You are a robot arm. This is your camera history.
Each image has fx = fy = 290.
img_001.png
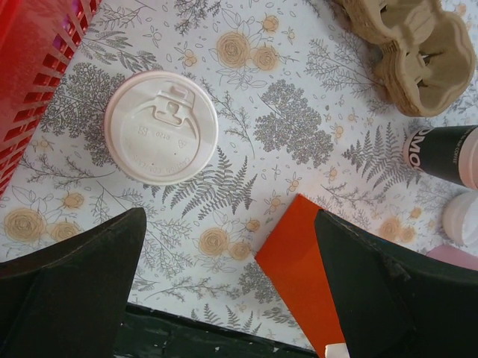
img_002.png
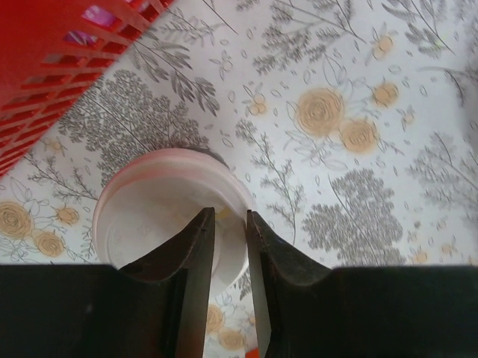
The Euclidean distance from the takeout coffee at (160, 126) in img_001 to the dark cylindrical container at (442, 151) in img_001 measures 357 mm.
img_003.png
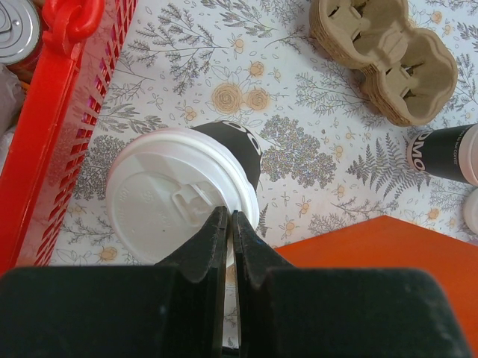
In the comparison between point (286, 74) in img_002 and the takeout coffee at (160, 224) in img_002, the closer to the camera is the takeout coffee at (160, 224) in img_002.
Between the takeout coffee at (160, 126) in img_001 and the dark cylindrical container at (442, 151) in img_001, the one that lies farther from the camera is the dark cylindrical container.
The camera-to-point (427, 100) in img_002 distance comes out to 240 mm.
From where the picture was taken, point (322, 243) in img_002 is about 282 mm away.
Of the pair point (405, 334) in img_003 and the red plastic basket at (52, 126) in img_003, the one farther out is the red plastic basket at (52, 126) in img_003.
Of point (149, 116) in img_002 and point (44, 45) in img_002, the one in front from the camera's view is point (44, 45) in img_002.
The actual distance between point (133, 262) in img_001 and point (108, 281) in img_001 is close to 27 mm.
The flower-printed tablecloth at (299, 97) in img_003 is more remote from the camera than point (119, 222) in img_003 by 234 mm.
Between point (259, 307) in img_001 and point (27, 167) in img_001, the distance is 348 mm.
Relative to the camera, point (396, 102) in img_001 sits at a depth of 363 mm.
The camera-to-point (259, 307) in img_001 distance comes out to 430 mm.
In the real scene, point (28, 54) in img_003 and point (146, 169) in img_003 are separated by 183 mm, point to point.
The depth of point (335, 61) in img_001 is 376 mm.
